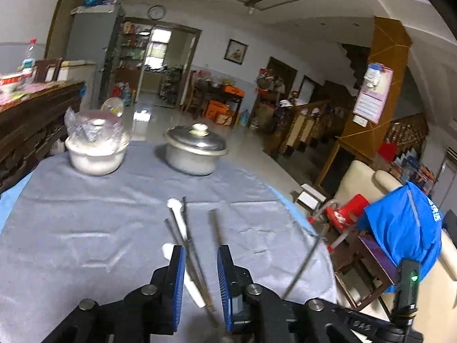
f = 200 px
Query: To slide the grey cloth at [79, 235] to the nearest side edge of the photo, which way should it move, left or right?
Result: left
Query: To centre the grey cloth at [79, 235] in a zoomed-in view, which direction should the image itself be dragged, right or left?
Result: right
